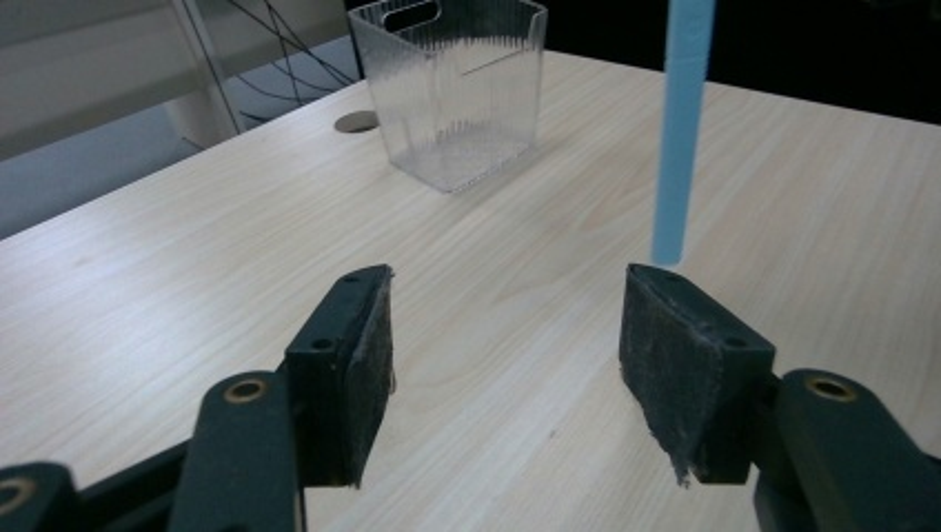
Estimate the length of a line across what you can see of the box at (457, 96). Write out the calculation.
Actual span ≈ 12.4 cm
Endpoints: (371, 96), (538, 96)
Span in pixels = 538 - 371 = 167 px
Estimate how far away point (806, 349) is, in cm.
24.0
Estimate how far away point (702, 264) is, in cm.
28.9
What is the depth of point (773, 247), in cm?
29.7
